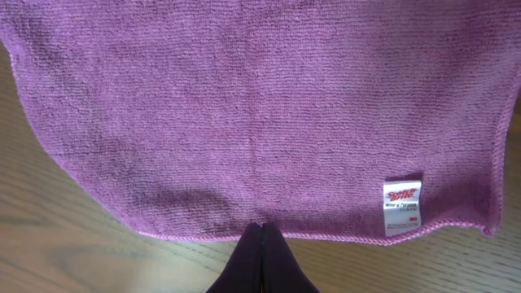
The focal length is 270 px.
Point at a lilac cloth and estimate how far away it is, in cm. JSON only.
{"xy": [229, 113], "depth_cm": 16.2}
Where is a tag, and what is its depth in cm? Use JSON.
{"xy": [402, 216], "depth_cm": 16.8}
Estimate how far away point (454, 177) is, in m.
0.159
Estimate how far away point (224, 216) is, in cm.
18.3
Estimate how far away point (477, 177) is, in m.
0.154
